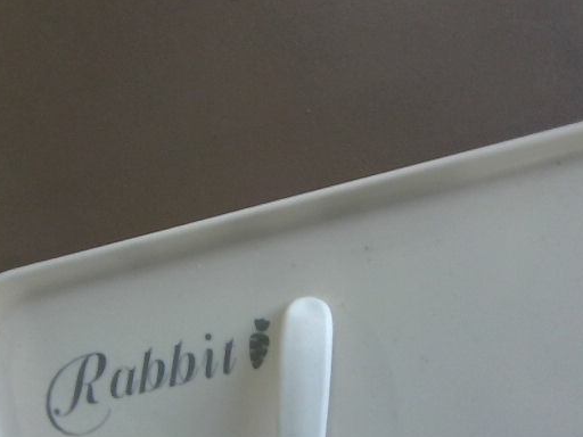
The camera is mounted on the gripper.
estimated 3D distance, point (380, 274) to point (403, 25) (metres): 0.088
point (202, 306) z distance from camera (metres): 0.187
measured depth of point (380, 274) (metres): 0.181
line length point (497, 34) to point (540, 150) (metres): 0.043
